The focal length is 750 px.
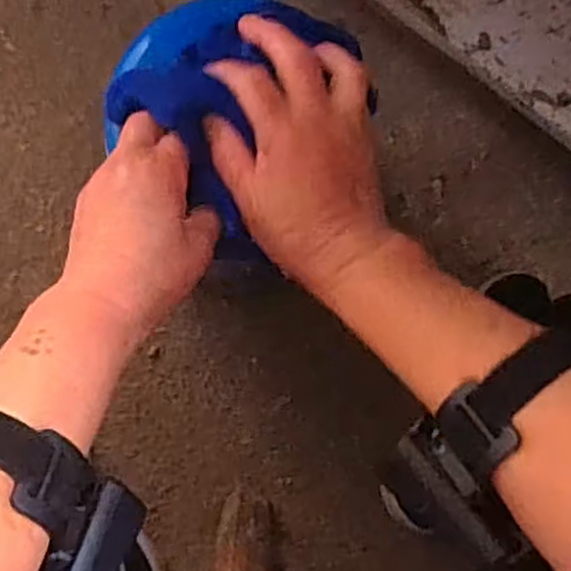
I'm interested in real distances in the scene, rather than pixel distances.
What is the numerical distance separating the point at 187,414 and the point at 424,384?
373 mm

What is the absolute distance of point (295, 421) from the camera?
0.686 metres

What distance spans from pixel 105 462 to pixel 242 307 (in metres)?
0.182

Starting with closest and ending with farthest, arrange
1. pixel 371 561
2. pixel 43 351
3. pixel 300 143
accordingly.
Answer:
1. pixel 43 351
2. pixel 300 143
3. pixel 371 561

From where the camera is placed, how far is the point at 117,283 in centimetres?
35.5

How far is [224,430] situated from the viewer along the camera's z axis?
0.684m

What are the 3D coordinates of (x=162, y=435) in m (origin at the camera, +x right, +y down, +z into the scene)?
(-0.111, 0.134, 0.680)

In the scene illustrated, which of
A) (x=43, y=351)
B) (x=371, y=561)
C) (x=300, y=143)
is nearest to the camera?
(x=43, y=351)

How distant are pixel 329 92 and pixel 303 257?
9.2 cm

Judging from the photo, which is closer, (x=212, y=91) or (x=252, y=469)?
(x=212, y=91)

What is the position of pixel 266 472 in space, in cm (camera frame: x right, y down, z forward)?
(-1.8, 16.5, 68.0)

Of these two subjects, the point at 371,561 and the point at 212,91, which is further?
the point at 371,561

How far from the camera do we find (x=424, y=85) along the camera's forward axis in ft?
2.304

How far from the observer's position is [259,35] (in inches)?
15.90

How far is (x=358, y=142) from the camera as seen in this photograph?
1.322 feet

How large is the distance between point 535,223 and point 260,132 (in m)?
0.392

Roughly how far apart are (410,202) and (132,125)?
14.22 inches

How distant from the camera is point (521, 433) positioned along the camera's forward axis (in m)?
0.315

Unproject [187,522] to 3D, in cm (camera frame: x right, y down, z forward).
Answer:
(-8.8, 20.8, 67.3)

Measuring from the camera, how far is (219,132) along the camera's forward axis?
39.6 cm

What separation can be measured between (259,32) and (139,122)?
0.270 feet

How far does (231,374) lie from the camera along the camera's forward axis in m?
0.686
